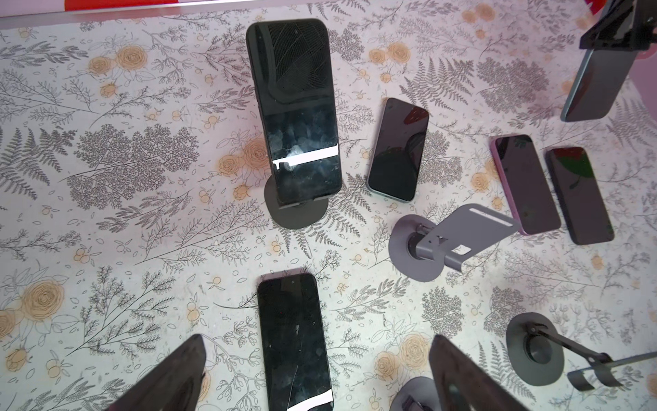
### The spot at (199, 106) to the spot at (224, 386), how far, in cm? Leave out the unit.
32.2

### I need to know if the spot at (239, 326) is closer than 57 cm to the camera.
Yes.

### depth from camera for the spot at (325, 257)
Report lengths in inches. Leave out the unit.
11.4

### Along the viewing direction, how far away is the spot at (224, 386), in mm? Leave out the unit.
248

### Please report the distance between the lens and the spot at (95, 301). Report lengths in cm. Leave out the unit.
24.8

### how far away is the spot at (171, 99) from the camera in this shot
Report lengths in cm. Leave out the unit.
30.8

